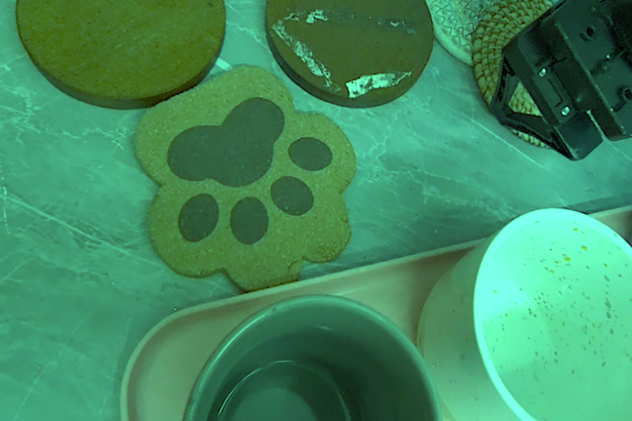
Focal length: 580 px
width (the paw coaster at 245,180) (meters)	0.116
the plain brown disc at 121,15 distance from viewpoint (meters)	0.328
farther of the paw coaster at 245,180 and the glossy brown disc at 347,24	glossy brown disc
